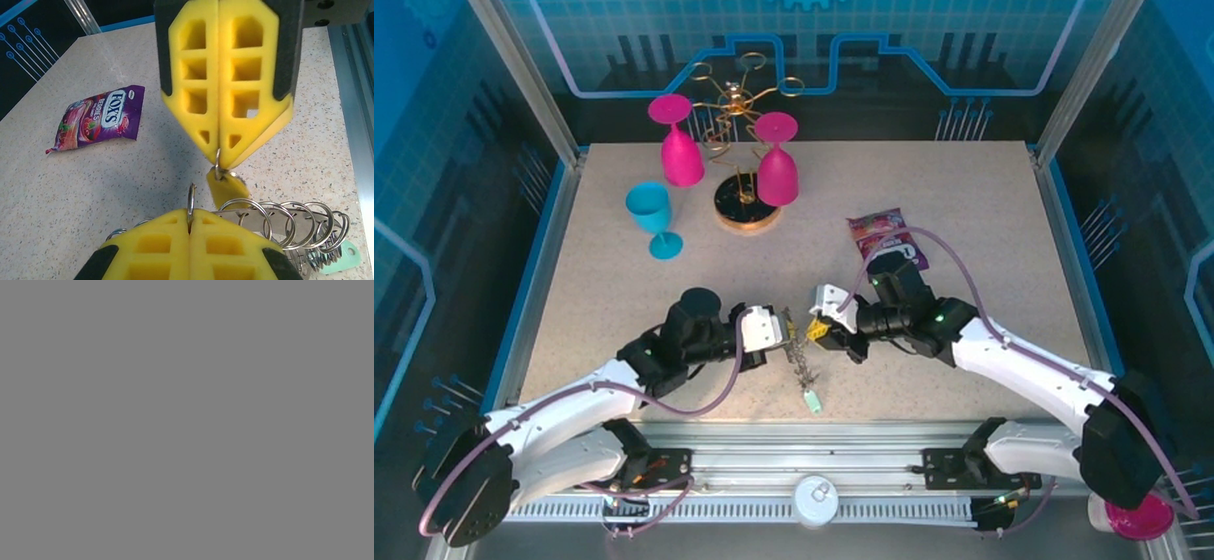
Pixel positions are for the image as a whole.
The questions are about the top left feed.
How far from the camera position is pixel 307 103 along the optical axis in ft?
1.006

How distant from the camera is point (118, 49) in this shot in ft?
1.960

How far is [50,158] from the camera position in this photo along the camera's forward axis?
40.2 centimetres

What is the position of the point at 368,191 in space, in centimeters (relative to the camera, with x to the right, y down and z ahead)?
(17.8, 5.1, 22.0)

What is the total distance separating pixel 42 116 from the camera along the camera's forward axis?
500mm

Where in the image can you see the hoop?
(275, 224)

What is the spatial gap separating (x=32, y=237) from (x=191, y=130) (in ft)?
1.087

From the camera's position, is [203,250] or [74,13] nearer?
[203,250]

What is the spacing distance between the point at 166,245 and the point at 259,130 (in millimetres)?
50

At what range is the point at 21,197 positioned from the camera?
36.2cm

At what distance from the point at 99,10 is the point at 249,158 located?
0.733m

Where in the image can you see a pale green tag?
(342, 259)

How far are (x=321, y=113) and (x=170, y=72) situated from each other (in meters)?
0.270

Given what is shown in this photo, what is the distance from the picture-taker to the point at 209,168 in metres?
0.291

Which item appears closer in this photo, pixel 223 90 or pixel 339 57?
pixel 223 90

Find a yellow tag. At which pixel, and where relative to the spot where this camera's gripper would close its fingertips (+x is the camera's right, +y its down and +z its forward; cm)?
[227, 186], offset (1.8, -1.2, 1.6)

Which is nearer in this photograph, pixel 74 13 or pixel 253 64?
pixel 253 64

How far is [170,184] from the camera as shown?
11.57 inches

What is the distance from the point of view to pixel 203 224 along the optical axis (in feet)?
0.251

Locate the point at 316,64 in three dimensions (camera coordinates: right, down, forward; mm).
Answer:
(199, -115, 346)
